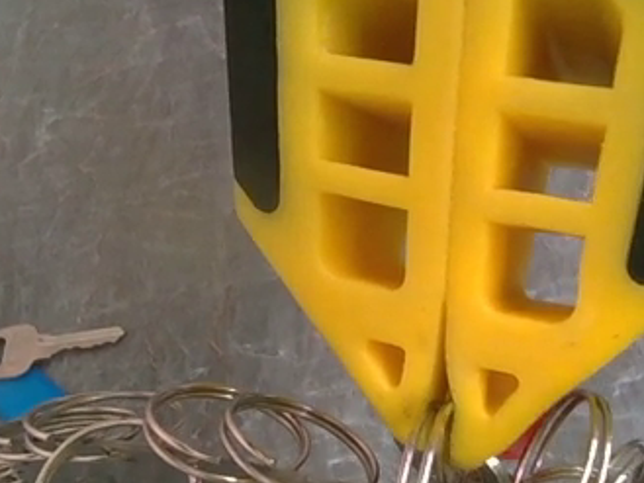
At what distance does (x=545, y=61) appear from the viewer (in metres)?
0.08

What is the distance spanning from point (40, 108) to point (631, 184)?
0.36 m

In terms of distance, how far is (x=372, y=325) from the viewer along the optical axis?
9.1cm

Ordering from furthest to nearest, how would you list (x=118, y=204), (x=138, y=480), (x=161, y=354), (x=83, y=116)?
(x=83, y=116), (x=118, y=204), (x=161, y=354), (x=138, y=480)

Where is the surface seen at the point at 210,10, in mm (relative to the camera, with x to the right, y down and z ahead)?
(-56, -120, 416)

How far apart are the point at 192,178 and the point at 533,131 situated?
285 millimetres

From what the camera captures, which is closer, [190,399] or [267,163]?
[267,163]

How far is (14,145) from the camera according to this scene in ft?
1.24

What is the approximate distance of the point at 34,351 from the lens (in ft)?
1.02

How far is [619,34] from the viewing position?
0.07 meters

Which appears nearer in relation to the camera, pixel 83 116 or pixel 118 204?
pixel 118 204

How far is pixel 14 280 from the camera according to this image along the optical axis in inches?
13.14

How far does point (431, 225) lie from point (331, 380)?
21.3 cm

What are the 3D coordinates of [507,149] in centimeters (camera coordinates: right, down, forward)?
(2.0, -1.0, 8.0)

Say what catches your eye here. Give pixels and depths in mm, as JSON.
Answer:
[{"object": "blue key", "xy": [20, 366], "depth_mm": 307}]

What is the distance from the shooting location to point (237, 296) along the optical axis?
1.037 feet

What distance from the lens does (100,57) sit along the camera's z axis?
15.93 inches

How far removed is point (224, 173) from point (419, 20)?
11.09 inches
